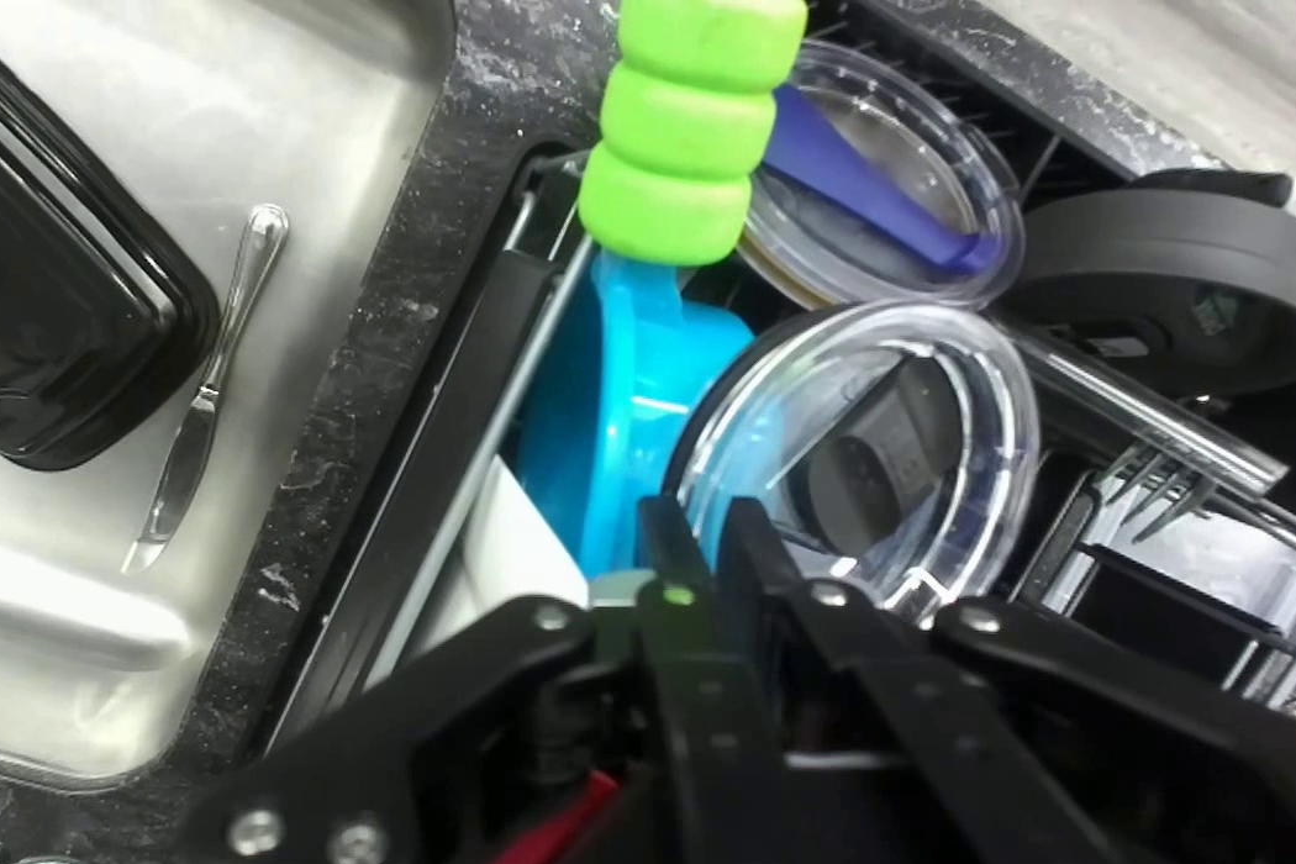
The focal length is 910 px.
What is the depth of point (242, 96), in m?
0.47
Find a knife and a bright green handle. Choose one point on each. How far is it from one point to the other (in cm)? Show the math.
Knife: pixel (212, 382), depth ≈ 51.4 cm
Bright green handle: pixel (675, 159), depth ≈ 18.7 cm
Gap in the image plane ≈ 21.6 cm
Depth gap = 51.4 − 18.7 = 32.7 cm
Straight-line distance = √(gap in the image plane² + depth gap²) = √(21.6² + 32.7²) = 39.2 cm
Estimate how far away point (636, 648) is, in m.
0.12
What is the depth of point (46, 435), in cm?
48.6
